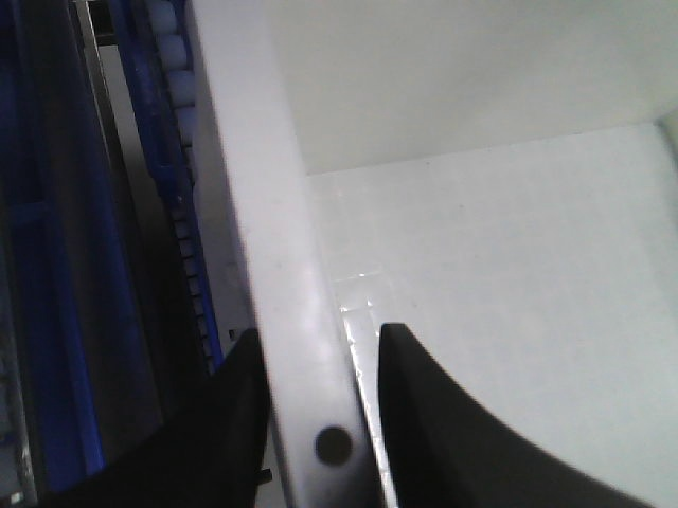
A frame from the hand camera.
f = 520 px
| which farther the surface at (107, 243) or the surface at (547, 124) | the surface at (547, 124) |
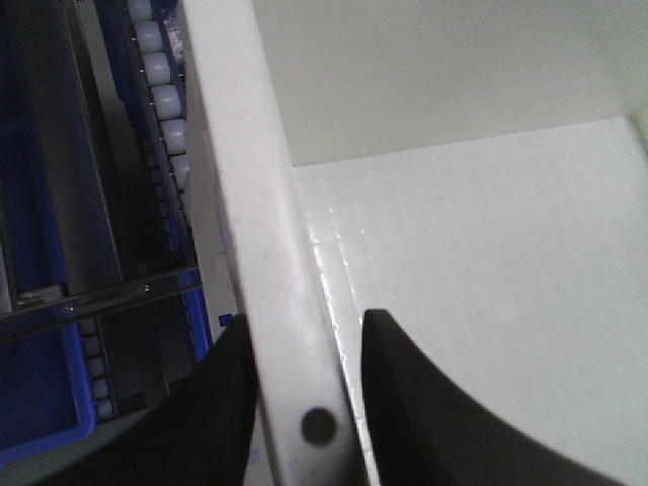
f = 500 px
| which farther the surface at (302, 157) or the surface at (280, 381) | the surface at (302, 157) |
